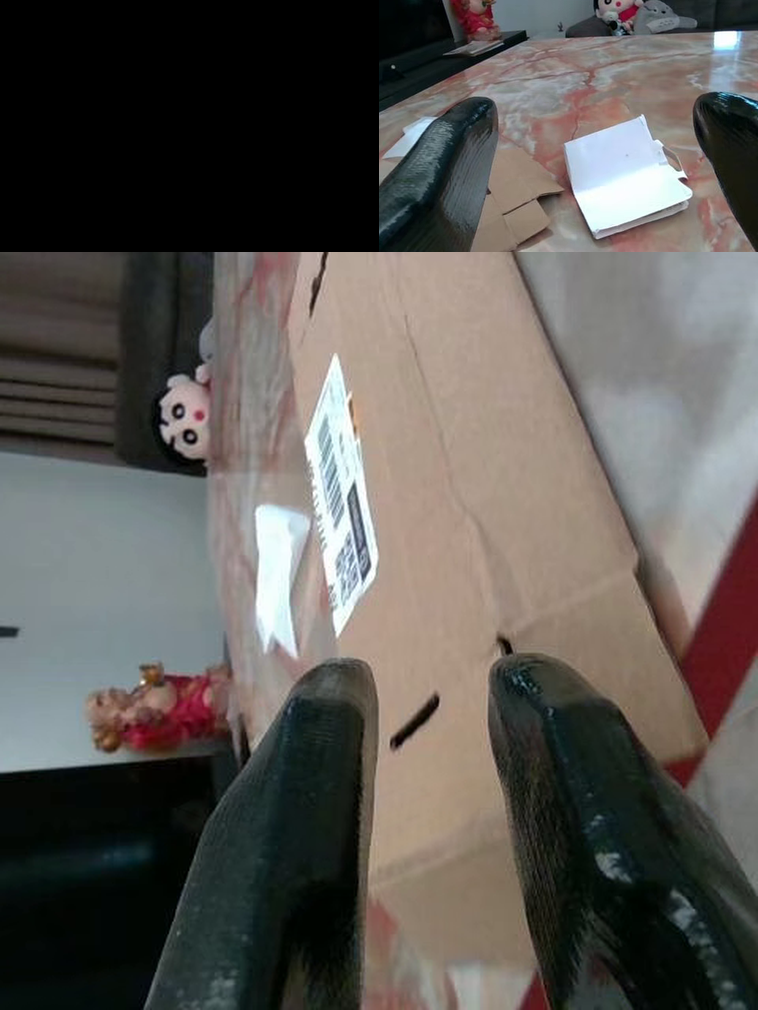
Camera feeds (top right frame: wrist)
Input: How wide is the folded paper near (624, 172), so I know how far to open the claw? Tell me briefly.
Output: Around 9.3 cm across.
